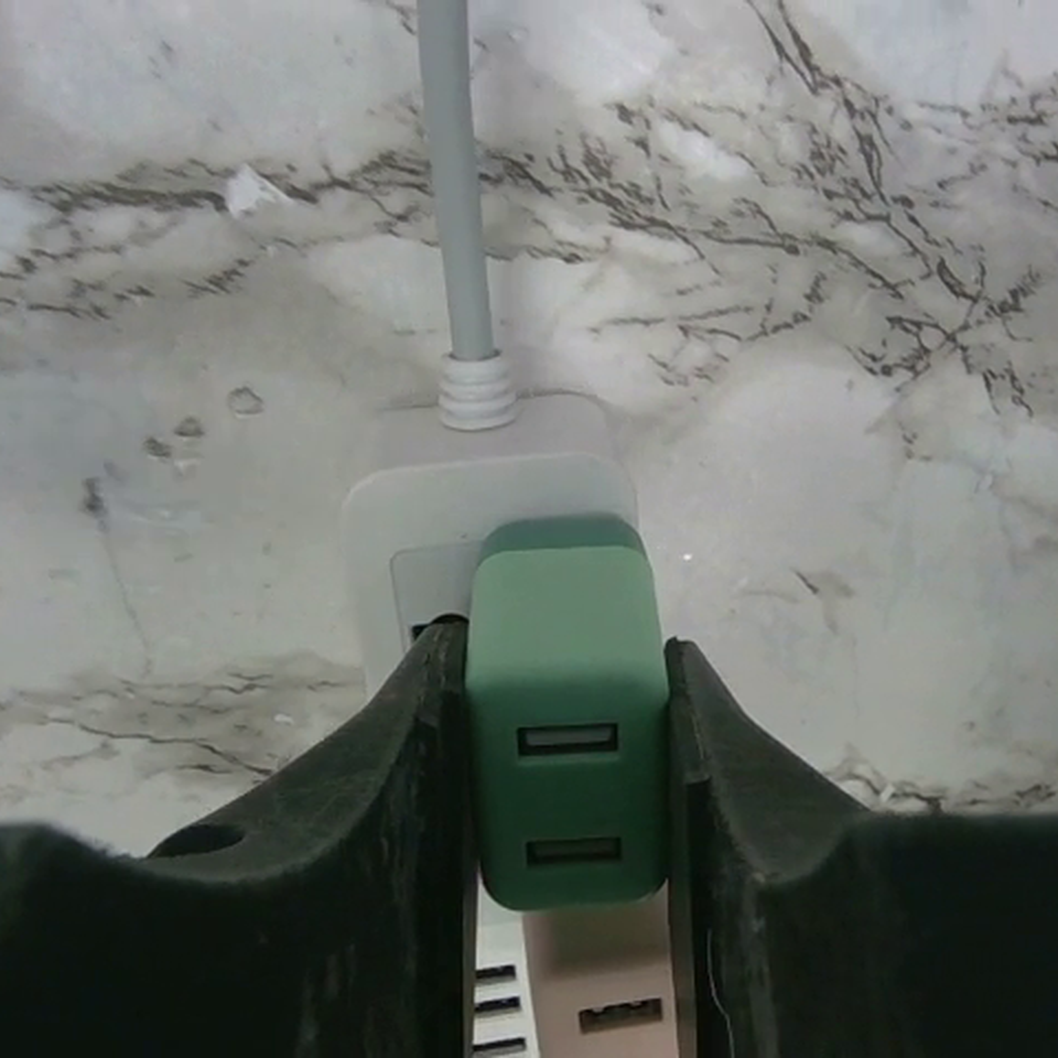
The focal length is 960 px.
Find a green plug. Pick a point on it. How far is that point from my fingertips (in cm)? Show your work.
Where the fingertips would meet: pixel (577, 656), depth ≈ 14.9 cm
Green plug: pixel (563, 666), depth ≈ 12.1 cm
Forward = object depth - fingertip depth = 12.1 - 14.9 = -2.8 cm
Right of the fingertips ≈ -0.1 cm
Down from the fingertips ≈ -0.2 cm
Distance = √(forward² + right² + down²) = √((-2.8)² + (-0.1)² + (-0.2)²) = 2.8 cm
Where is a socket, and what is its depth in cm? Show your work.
Location: (459, 483)
Edge pixels: (349, 571), (602, 410)
Apparent size = √((602 - 349)² + (571 - 410)²) = 300 px
True size ≈ 5.1 cm
Depth = focal length × true size / apparent size = 960 × 5.1 / 300 = 16.3 cm
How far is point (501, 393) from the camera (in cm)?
16.3
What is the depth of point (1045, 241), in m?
0.186
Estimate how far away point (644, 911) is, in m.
0.141
